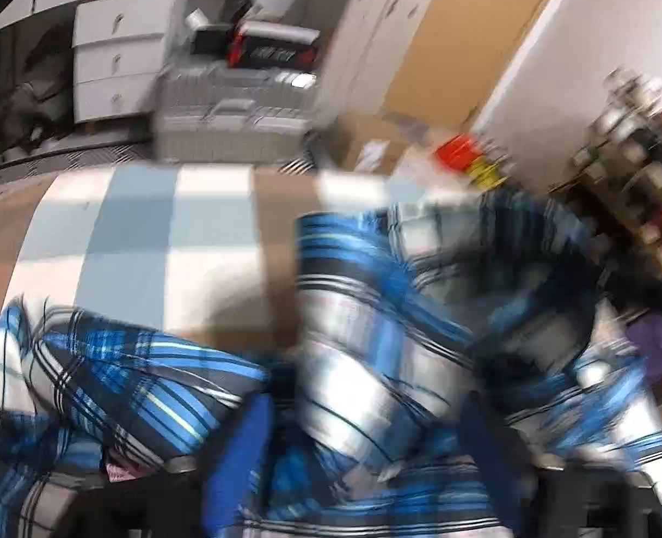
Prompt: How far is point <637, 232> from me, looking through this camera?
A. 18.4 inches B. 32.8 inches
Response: B. 32.8 inches

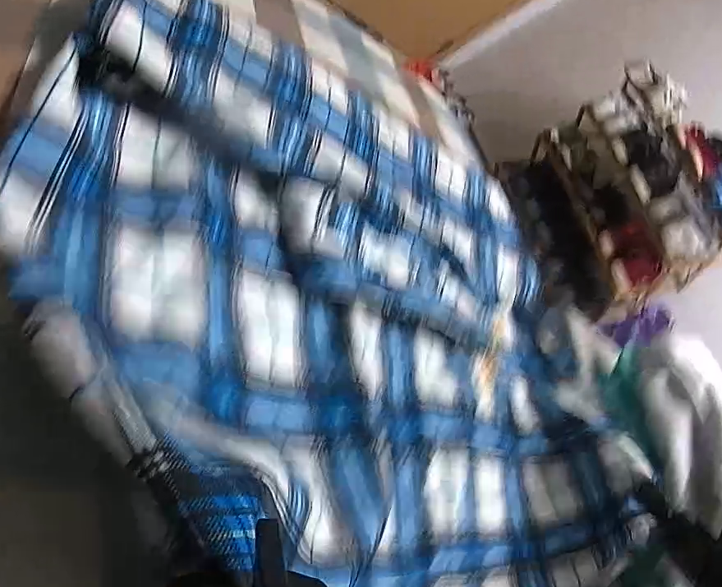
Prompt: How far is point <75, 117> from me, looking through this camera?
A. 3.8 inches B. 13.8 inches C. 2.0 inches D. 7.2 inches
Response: D. 7.2 inches

